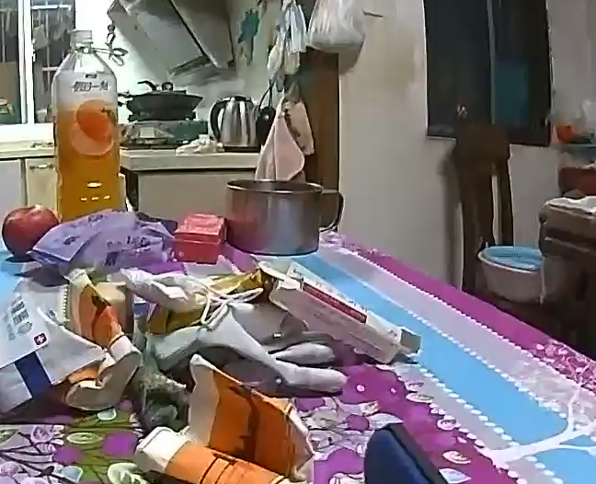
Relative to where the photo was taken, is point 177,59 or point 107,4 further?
point 107,4

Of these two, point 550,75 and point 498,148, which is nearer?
point 498,148

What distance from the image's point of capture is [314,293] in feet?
1.33

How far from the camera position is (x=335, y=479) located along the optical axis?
0.924 feet

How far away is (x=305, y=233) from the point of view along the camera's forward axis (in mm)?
786

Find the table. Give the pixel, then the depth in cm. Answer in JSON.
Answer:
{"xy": [543, 410], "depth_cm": 37.3}

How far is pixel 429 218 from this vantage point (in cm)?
194.6

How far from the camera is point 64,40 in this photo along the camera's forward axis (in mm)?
3390

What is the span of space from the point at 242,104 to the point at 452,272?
982 millimetres

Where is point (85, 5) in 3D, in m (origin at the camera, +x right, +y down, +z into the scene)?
(-1.329, -1.616, 3.354)

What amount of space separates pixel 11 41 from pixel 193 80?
1443 mm

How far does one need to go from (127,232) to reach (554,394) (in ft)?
1.60

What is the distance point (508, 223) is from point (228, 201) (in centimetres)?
153.5

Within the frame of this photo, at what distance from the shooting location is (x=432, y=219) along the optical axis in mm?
1955

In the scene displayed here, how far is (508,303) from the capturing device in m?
1.70

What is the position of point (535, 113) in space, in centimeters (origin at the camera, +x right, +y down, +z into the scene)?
(107.4, -55.5, 228.7)

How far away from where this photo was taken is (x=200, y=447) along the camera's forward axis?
274 millimetres

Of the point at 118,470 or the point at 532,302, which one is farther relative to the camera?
the point at 532,302
